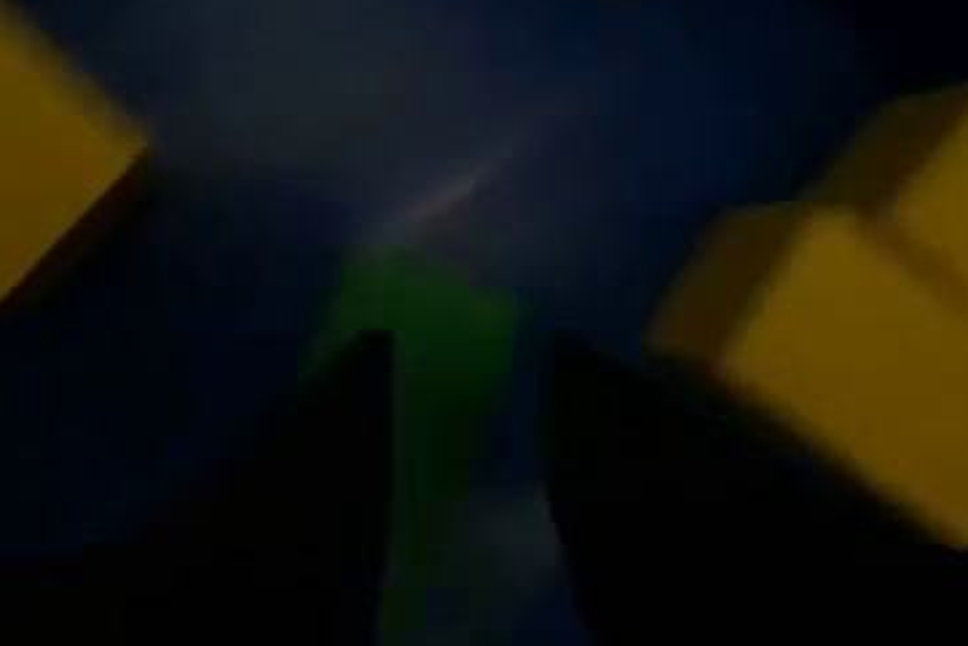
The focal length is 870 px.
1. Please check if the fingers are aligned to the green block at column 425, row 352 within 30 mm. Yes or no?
yes
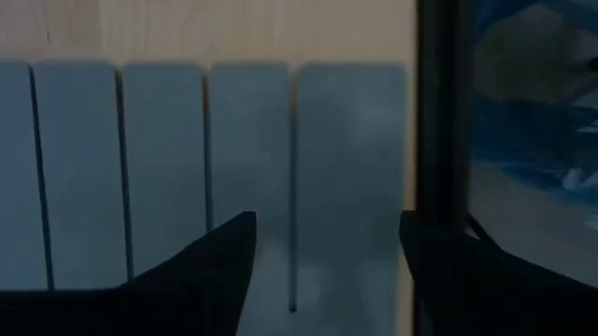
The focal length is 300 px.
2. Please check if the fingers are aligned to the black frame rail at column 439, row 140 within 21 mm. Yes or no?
no
